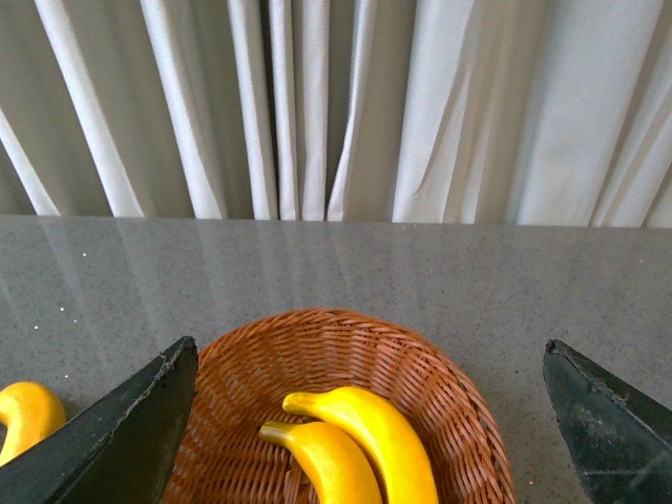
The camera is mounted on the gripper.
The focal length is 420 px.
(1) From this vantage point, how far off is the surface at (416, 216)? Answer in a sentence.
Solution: Relative to the camera, the surface at (416, 216) sits at a depth of 62.2cm.
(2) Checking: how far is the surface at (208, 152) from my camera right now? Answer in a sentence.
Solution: Along the camera's viewing axis, the surface at (208, 152) is 60.2cm out.
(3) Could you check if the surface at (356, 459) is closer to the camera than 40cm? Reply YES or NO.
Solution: YES
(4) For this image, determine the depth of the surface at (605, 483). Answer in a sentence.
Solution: The range from the camera to the surface at (605, 483) is 8.0cm.
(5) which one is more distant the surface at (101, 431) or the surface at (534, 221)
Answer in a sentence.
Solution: Comparing the surface at (101, 431) with the surface at (534, 221), the object at greater depth is the surface at (534, 221).
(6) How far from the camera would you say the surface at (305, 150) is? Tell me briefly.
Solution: The surface at (305, 150) appears at a camera distance of 57.5cm.
